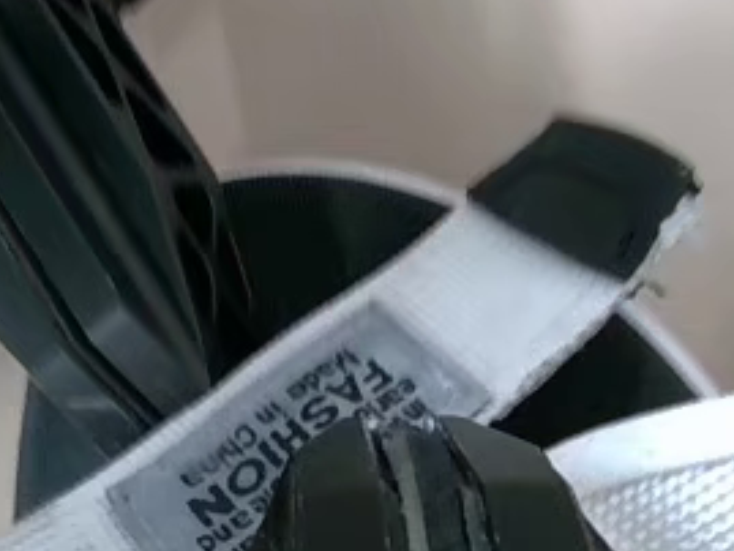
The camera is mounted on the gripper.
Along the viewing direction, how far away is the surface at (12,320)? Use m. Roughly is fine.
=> ~0.12 m
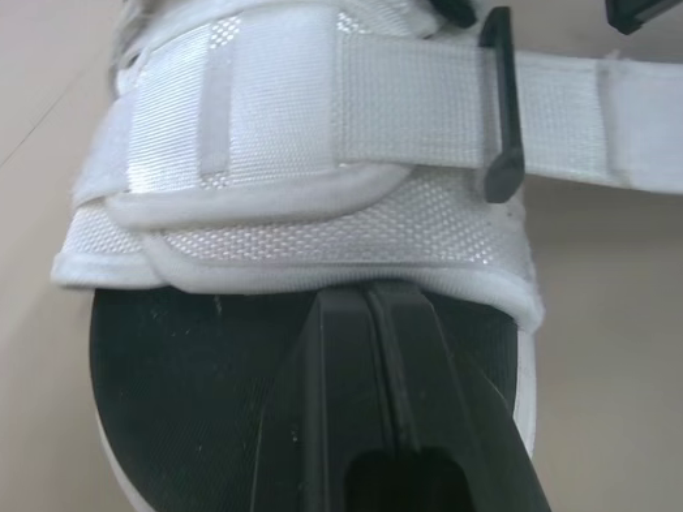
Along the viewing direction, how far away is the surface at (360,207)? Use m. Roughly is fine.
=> ~0.09 m
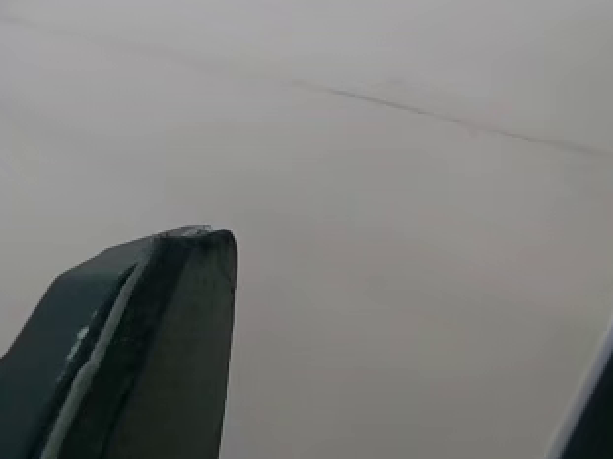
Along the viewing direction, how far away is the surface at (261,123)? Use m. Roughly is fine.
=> ~0.27 m
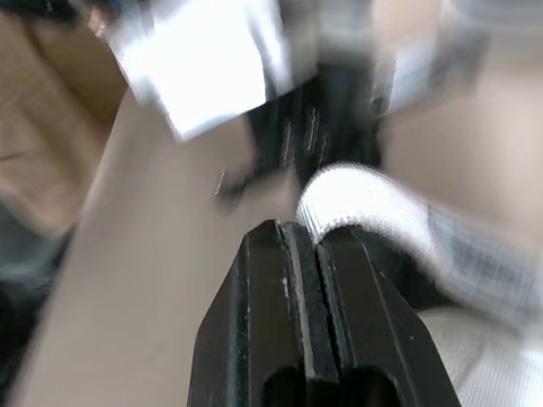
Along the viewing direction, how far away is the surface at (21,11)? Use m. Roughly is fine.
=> ~0.25 m
